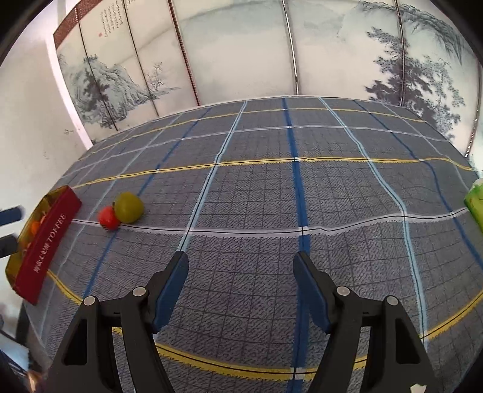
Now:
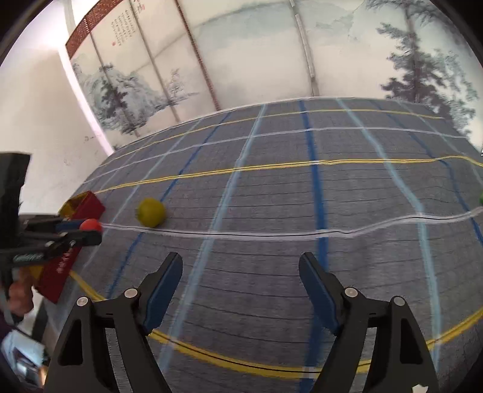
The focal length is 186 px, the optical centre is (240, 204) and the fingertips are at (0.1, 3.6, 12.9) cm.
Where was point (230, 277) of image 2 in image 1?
[209, 276]
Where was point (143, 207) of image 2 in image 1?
[121, 202]
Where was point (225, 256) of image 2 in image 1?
[204, 254]
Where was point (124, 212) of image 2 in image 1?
[100, 208]
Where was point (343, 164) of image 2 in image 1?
[325, 161]
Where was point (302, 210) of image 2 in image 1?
[283, 206]
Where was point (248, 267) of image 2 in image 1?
[228, 266]
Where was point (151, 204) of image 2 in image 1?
[128, 200]
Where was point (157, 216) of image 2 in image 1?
[134, 212]
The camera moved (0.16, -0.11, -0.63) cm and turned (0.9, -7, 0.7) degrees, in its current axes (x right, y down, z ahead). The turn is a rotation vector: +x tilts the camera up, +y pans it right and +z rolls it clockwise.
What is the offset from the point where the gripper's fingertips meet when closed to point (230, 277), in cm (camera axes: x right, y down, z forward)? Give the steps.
Same point in image 1: (209, 276)
Lens distortion: small
Corrected for the turn = (209, 276) rotated by (-0.9, 7, -0.7) degrees = (233, 279)
Shift in x = 233 − 230 = 3 px, too small to triangulate
Depth by eye ≈ 14.1 cm
Right of the camera ≈ -0.8 cm
Down from the camera ≈ 5.9 cm
From the fingertips = (right, down, depth) − fingertips = (-0.8, 5.9, 14.1) − (0.1, 3.6, 12.9) = (-0.9, 2.3, 1.2) cm
Is that point where the fingertips would close? no
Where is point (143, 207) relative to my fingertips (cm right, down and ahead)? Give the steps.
Same point in image 1: (121, 202)
Lens distortion: too large to triangulate
Depth by eye ≈ 19.9 cm
Right of the camera ≈ -11.4 cm
Down from the camera ≈ 0.3 cm
From the fingertips = (right, down, depth) − fingertips = (-11.4, 0.3, 19.9) − (0.1, 3.6, 12.9) = (-11.5, -3.3, 7.0) cm
Is that point where the fingertips would close? no
